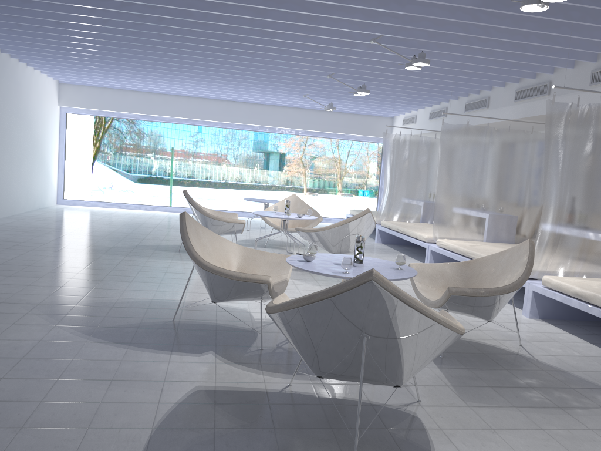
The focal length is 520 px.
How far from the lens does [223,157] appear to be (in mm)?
12825

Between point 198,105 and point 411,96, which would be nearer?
point 411,96

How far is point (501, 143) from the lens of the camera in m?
6.66

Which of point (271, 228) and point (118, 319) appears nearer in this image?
point (118, 319)

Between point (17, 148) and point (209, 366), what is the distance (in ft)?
24.0

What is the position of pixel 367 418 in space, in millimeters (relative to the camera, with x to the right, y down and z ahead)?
(306, 878, 2371)

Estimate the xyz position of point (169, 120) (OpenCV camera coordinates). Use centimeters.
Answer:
(-275, -221, 1096)

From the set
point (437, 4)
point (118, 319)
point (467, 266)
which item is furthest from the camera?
point (437, 4)

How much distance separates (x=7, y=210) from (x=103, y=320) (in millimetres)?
5904

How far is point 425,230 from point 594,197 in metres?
3.08

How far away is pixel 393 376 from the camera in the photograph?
2.18 metres

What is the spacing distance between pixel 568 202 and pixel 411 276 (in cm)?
225

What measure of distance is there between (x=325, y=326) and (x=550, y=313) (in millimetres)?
3232

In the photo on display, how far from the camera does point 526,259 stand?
11.3 feet

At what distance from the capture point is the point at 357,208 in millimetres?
13491

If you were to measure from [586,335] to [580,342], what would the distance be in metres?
0.27

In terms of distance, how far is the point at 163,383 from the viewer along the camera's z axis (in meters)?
2.56

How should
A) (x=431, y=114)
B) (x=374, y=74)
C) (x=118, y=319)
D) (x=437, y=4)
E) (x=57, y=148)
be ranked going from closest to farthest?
(x=118, y=319)
(x=437, y=4)
(x=374, y=74)
(x=431, y=114)
(x=57, y=148)

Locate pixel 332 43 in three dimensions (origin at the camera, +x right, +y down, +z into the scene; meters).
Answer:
(0.34, -1.96, 5.59)

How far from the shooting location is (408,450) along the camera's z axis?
212 centimetres

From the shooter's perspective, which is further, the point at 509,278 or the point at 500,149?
the point at 500,149

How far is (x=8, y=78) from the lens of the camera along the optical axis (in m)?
7.97

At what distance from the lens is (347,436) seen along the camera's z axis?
2194 millimetres
